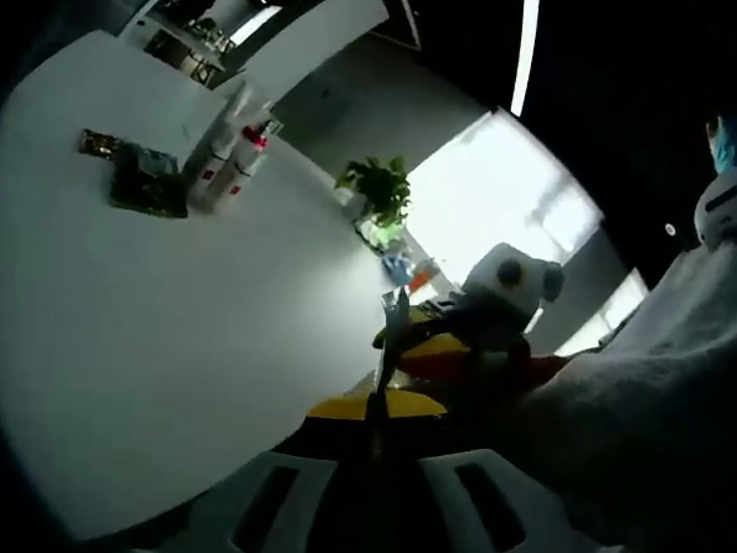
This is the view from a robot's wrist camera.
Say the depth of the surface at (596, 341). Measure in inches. From the lens, the surface at (596, 341) is about 75.6 in away.
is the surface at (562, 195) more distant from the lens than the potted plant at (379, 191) Yes.
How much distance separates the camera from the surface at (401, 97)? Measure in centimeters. The surface at (401, 97) appears at a camera distance of 257.4 cm.
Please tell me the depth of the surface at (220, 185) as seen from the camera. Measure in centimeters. The surface at (220, 185) lies at roughly 31.4 cm from the camera.
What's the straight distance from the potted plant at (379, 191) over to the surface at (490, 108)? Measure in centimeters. distance from the potted plant at (379, 191) to the surface at (490, 108) is roughly 229.3 cm
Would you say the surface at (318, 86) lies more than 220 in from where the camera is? No.
